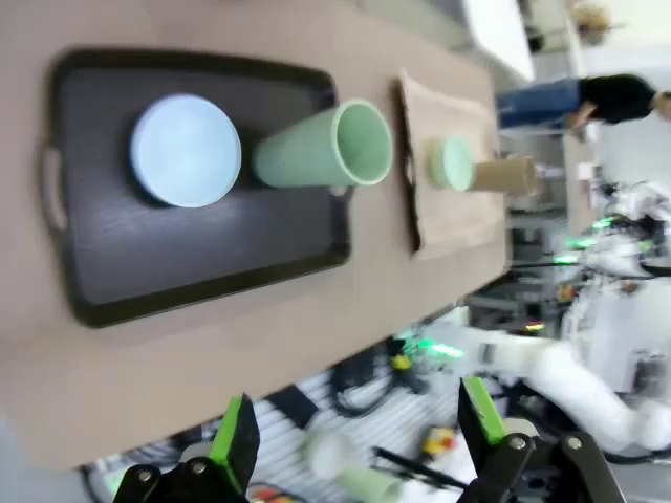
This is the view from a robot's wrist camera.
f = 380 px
Query: Looking at this photo, would you say the surface at 405,208 is nearer to the camera than the dark tray at 200,263? (Y/N)
Result: N
Query: Looking at this photo, would you say the surface at 453,177 is nearer to the camera than the surface at 360,394? (Y/N)
Result: Y
Query: Looking at this photo, would you say the surface at 289,82 is nearer to the camera than the surface at 266,463? (Y/N)
Result: Y
Query: Looking at this photo, would you say the surface at 650,171 is nearer to the camera than the surface at 85,191? (Y/N)
Result: N
Query: what is distance between the surface at 85,191 and the dark tray at 200,263
Measure in cm. Tell me briefly.
Result: I get 17cm.
